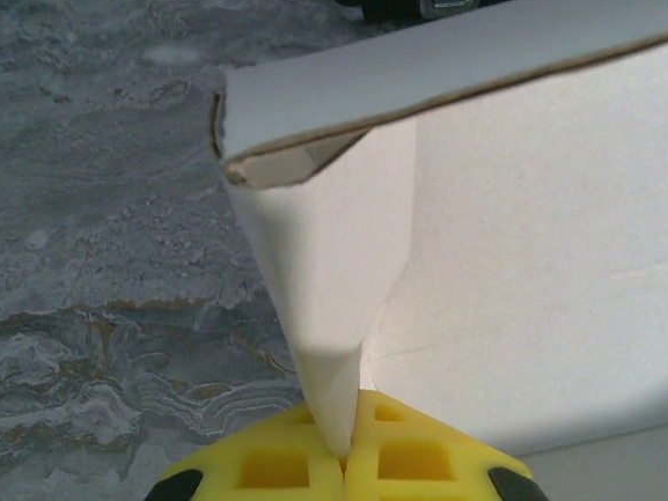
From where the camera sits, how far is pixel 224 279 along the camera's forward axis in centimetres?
18.5

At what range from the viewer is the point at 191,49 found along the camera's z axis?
0.778 feet

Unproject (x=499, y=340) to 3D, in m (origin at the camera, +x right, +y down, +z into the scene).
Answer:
(0.041, 0.022, 0.111)

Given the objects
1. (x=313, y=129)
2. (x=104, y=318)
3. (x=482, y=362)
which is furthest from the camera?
(x=104, y=318)

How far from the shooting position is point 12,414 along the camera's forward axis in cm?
18.0

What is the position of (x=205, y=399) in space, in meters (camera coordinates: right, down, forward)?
(-0.048, 0.055, 0.168)

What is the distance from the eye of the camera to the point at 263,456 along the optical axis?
0.232ft

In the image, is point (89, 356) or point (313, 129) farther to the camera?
point (89, 356)

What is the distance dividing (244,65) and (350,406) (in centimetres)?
20.1

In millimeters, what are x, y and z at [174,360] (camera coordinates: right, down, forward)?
(-62, 43, 176)

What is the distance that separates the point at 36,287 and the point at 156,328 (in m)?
0.065

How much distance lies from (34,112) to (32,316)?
0.117m

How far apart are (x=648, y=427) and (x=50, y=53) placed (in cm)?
33.0

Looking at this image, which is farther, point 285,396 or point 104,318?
point 104,318

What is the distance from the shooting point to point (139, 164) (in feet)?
0.706

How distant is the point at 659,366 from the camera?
124 mm

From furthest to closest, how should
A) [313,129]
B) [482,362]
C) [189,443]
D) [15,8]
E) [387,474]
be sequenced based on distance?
1. [15,8]
2. [189,443]
3. [482,362]
4. [387,474]
5. [313,129]

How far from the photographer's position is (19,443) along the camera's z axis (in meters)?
0.175

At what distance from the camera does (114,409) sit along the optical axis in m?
0.173

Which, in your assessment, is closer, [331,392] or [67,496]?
[331,392]

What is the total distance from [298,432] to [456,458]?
25mm

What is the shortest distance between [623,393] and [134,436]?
16.4 cm

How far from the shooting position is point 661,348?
0.120m
